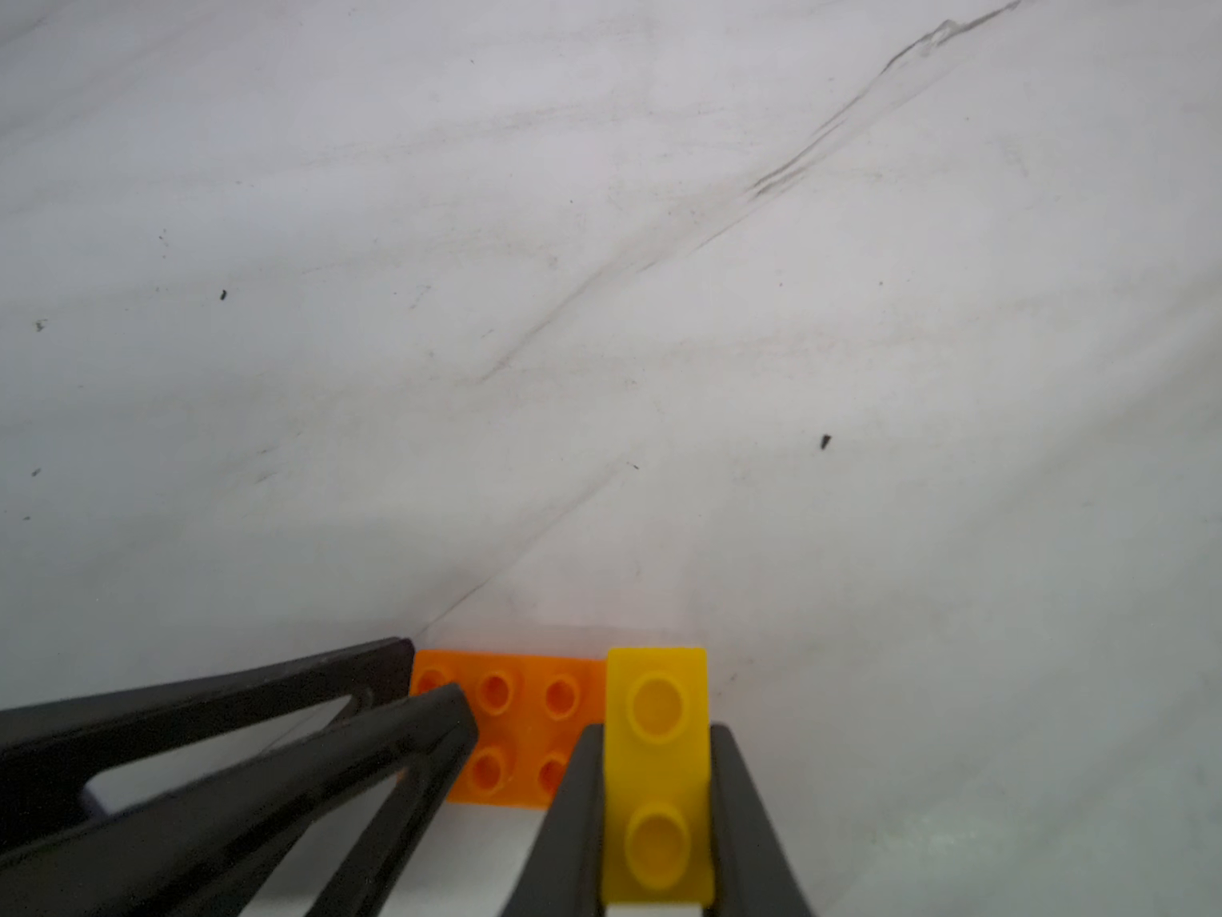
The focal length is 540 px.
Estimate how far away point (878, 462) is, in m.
0.151
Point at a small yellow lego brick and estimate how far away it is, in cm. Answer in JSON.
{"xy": [658, 865], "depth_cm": 7.5}
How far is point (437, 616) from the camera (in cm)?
14.9
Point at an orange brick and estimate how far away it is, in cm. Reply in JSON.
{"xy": [536, 698], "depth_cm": 11.9}
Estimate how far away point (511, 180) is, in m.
0.187
